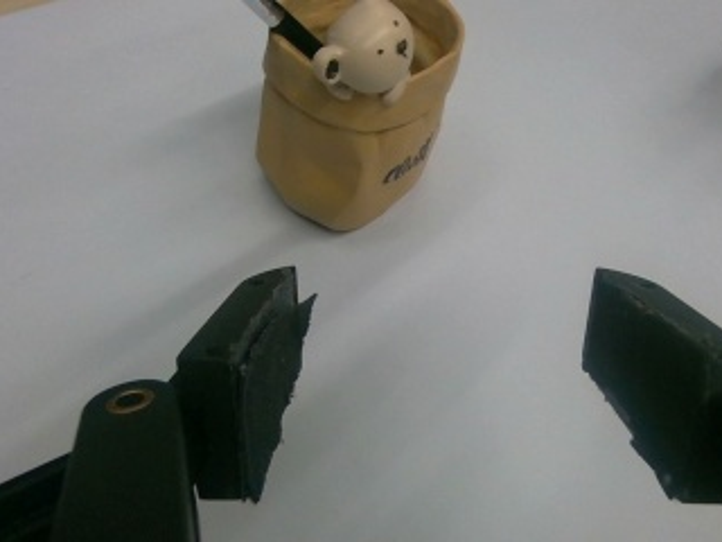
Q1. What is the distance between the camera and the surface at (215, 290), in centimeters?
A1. 21 centimeters

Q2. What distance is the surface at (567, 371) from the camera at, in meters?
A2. 0.21 meters

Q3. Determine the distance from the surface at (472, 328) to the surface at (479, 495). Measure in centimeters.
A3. 7 centimeters

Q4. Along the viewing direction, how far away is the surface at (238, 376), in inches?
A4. 3 inches

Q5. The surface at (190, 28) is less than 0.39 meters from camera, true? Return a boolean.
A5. True

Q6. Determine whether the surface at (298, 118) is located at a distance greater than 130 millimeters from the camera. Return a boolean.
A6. True

